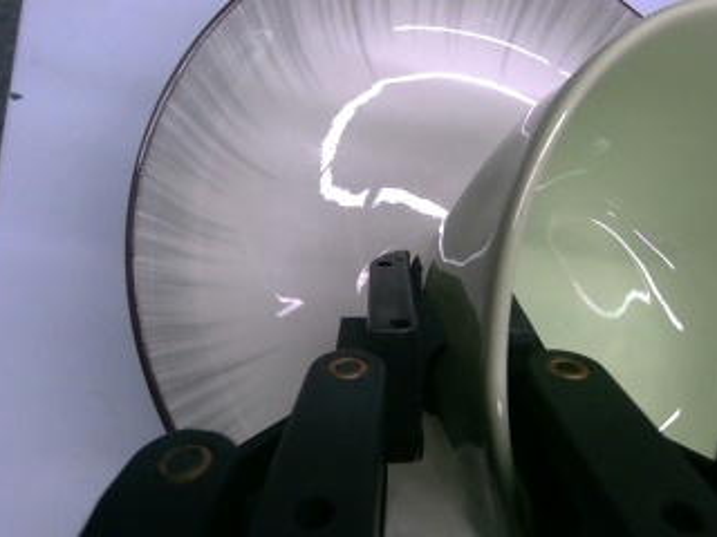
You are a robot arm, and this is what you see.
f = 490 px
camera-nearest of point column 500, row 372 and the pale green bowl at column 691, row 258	point column 500, row 372
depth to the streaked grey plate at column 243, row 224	12.5 centimeters
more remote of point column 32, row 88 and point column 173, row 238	point column 32, row 88
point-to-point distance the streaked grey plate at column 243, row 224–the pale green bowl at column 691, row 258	11.7 centimeters
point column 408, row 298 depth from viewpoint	8.8 centimeters
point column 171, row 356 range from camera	10.6 centimeters
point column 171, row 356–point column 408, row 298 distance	5.4 centimeters
